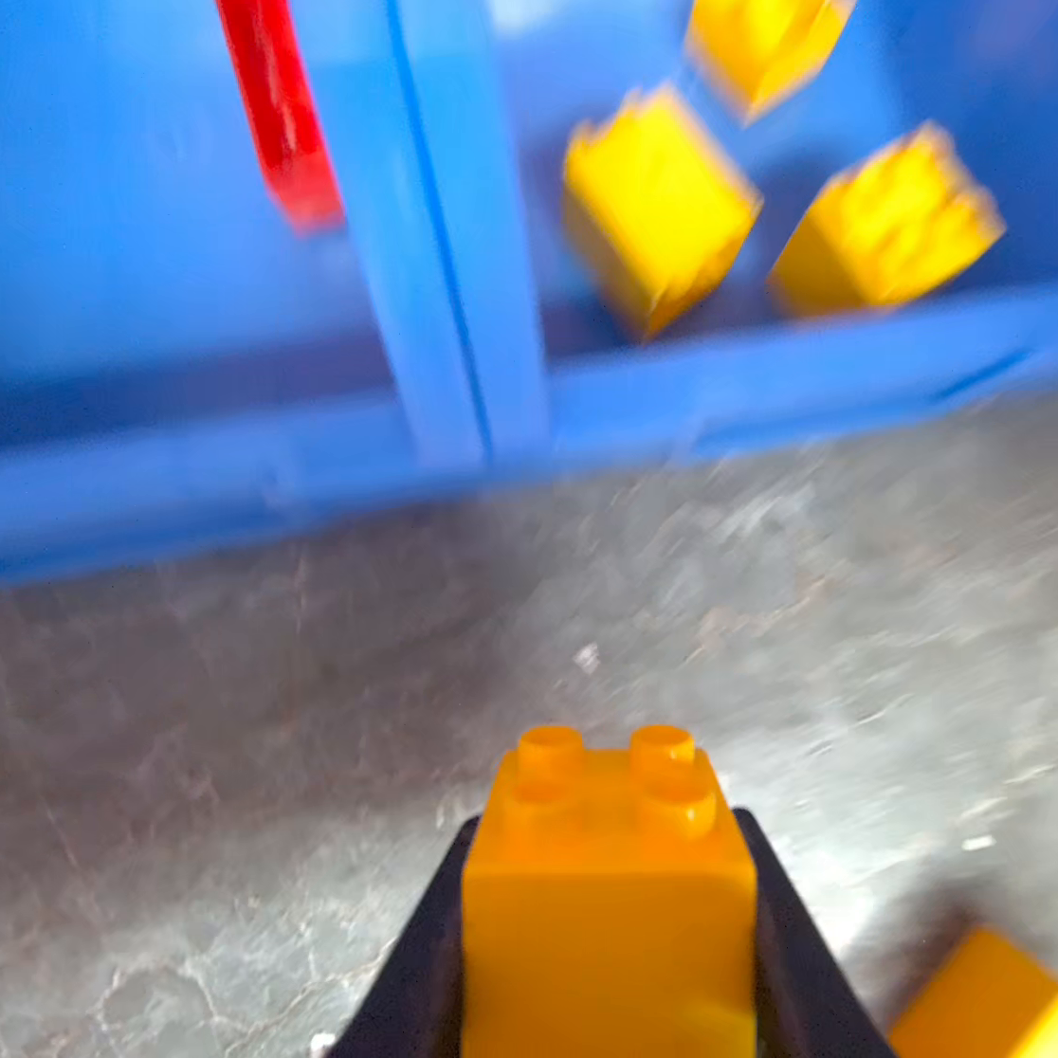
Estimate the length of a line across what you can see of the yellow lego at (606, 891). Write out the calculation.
True size ≈ 3.3 cm
Edges: (463, 891), (756, 891)
Size in the image = 756 − 463 = 293 px
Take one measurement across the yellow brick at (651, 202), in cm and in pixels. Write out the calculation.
True size ≈ 4.2 cm
Edges: (582, 257), (720, 150)
Size in the image = √((720 − 582)² + (257 − 150)²) = 175 px
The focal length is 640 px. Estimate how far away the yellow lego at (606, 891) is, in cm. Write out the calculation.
Distance from the camera = focal length × true size / size in the image = 640 × 3.3 / 293 = 7.2 cm
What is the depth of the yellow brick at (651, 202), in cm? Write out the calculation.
Distance from the camera = focal length × true size / size in the image = 640 × 4.2 / 175 = 15.4 cm
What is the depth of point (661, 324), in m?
0.18
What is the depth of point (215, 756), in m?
0.16
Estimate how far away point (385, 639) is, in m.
0.17
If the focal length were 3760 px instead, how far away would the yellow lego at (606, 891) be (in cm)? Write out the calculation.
Distance from the camera = focal length × true size / size in the image = 3760 × 3.3 / 293 = 42.3 cm
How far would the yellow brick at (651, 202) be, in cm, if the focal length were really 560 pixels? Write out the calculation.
Distance from the camera = focal length × true size / size in the image = 560 × 4.2 / 175 = 13.4 cm
